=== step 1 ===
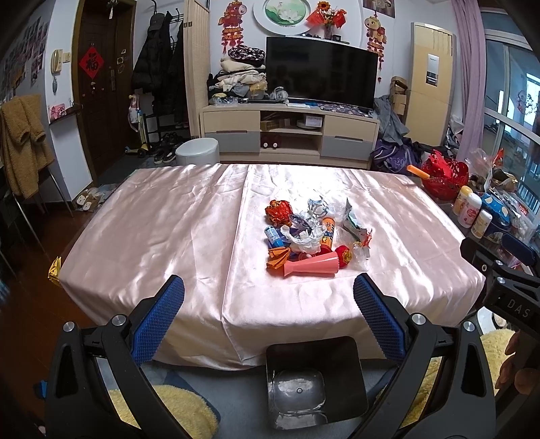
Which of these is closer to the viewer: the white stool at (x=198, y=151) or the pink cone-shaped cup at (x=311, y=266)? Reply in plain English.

Comparing how far the white stool at (x=198, y=151) and the pink cone-shaped cup at (x=311, y=266) are from the camera, the nearer is the pink cone-shaped cup.

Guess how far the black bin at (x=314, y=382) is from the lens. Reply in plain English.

The distance from the camera to the black bin at (x=314, y=382) is 17 inches.

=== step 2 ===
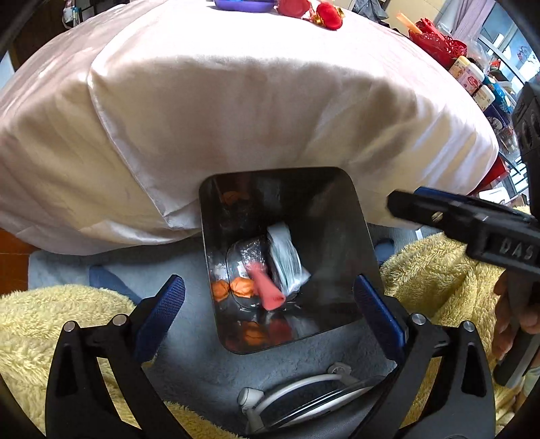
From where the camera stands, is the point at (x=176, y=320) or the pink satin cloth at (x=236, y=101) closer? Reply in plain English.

Looking at the point at (x=176, y=320) and the pink satin cloth at (x=236, y=101), the camera sits closer to the pink satin cloth at (x=236, y=101).

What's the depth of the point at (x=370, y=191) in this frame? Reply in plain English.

The z-distance from the camera to the point at (x=370, y=191) is 11 inches.

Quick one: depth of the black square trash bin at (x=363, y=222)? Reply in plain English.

Relative to the camera, the black square trash bin at (x=363, y=222) sits at a depth of 10 inches.

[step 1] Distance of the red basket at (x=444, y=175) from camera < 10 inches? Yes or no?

No.

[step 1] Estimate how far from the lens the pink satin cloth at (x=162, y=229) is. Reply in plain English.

From the lens, the pink satin cloth at (x=162, y=229) is about 16 inches away.

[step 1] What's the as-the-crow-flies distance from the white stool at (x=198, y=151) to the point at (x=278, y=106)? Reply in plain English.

The white stool at (x=198, y=151) and the point at (x=278, y=106) sit about 29 inches from each other.

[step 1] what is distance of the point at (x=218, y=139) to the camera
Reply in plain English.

The range from the camera to the point at (x=218, y=139) is 62 inches.

